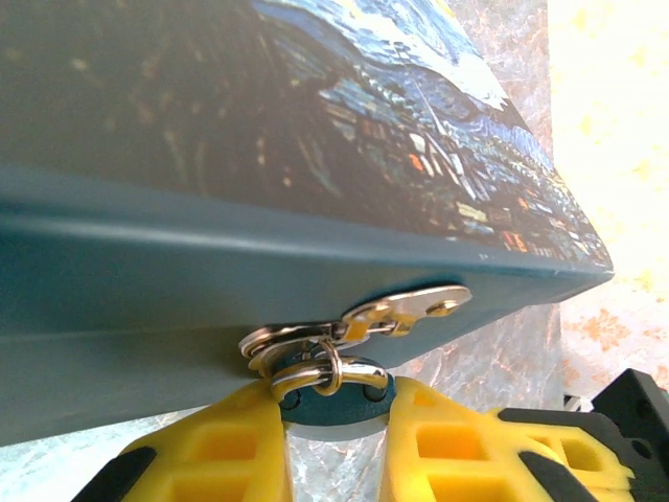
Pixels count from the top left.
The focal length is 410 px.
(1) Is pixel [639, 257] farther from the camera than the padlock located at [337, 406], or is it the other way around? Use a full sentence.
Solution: In this photo, of pixel [639, 257] and the padlock located at [337, 406], the more distant one is pixel [639, 257].
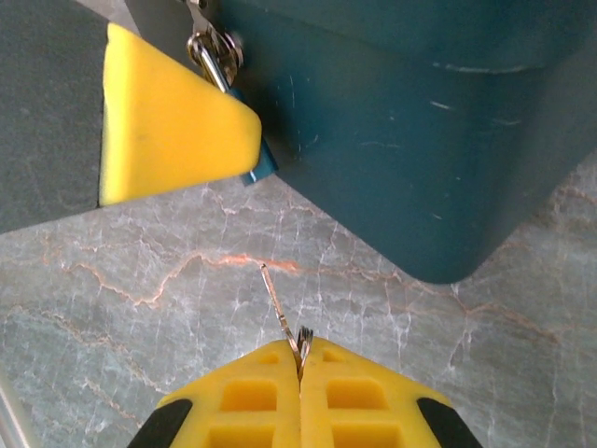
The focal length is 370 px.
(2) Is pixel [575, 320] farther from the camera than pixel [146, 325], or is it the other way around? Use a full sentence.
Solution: In this photo, of pixel [575, 320] and pixel [146, 325], the more distant one is pixel [146, 325].
